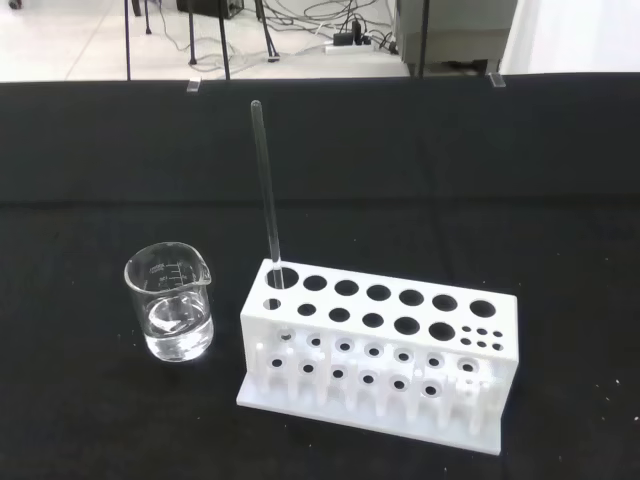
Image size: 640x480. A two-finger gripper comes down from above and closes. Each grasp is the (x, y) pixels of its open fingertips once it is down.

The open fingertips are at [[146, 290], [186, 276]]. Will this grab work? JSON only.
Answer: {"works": false, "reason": "too_narrow"}

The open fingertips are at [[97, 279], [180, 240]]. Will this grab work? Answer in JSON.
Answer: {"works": false, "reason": "misses"}

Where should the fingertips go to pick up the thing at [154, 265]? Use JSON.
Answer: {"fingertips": [[120, 302], [220, 277]]}

